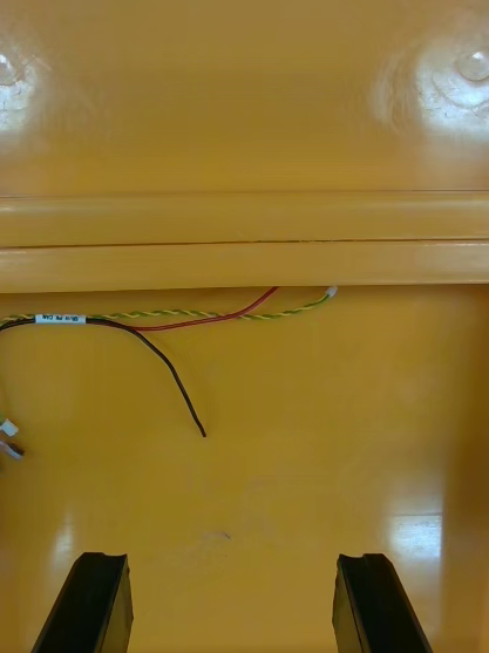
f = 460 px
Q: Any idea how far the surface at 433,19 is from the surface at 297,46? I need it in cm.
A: They're about 6.0 cm apart.
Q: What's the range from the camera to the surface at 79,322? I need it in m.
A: Close to 0.225 m.
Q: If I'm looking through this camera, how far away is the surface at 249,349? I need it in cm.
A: That's 23.3 cm.
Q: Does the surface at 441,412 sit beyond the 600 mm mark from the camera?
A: Nope
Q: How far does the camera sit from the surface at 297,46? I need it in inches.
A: It's about 8.0 in away.
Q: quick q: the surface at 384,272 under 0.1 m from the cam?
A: Nope
